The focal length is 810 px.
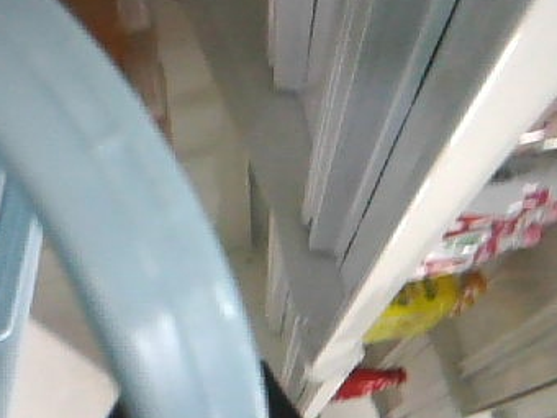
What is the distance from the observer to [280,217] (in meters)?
0.608

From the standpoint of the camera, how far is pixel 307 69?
0.543 m

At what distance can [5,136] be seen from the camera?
0.237 feet

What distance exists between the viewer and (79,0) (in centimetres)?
58.7

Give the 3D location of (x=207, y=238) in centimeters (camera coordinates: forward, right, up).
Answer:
(7.9, -0.7, -0.3)

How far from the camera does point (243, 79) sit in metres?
0.672

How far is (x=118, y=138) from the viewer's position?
0.250 feet

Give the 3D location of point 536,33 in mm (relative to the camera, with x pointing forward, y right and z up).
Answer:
(179, 54, 37)

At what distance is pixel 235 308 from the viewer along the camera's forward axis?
0.259ft

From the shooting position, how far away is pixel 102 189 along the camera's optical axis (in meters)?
0.074

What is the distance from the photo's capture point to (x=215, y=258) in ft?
0.260
